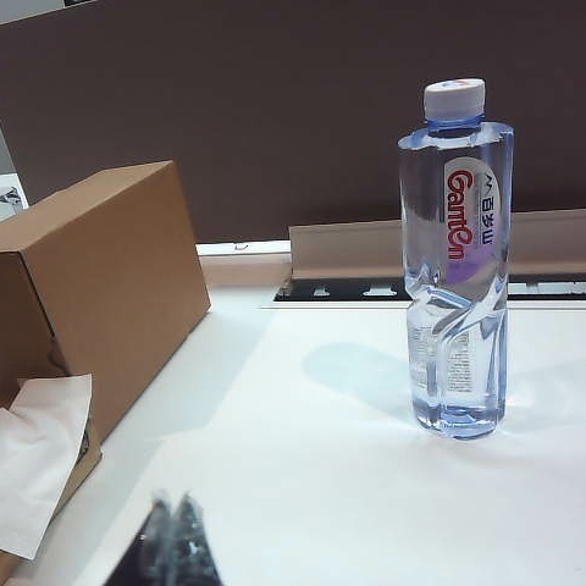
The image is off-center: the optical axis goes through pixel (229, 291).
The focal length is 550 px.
### What would the coordinates of the bottle be in the camera's reference frame (x right, y down, z forward), in centimeters?
(12.3, -7.1, 30.1)

